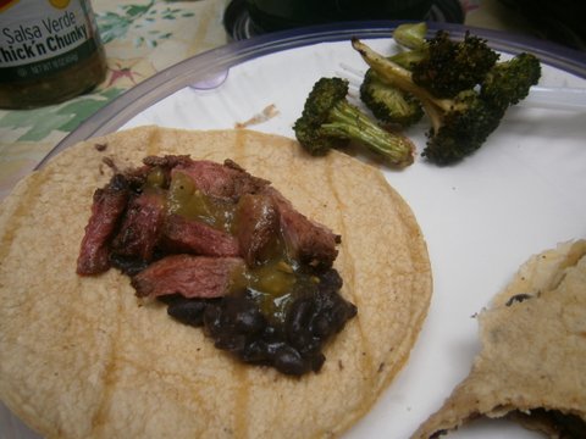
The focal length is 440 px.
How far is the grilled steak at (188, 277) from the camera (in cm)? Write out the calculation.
Endpoints: (135, 275), (239, 277)
Physical span ≈ 3.0 cm
Span in the image = √((239 − 135)² + (277 − 275)²) = 104 px
Distance = focal length × physical span ÷ span in the image = 440 × 3.0 ÷ 104 = 12.7 cm
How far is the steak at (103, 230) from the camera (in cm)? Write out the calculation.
Endpoints: (117, 173), (89, 276)
Physical span ≈ 3.6 cm
Span in the image = √((117 − 89)² + (276 − 173)²) = 107 px
Distance = focal length × physical span ÷ span in the image = 440 × 3.6 ÷ 107 = 14.8 cm
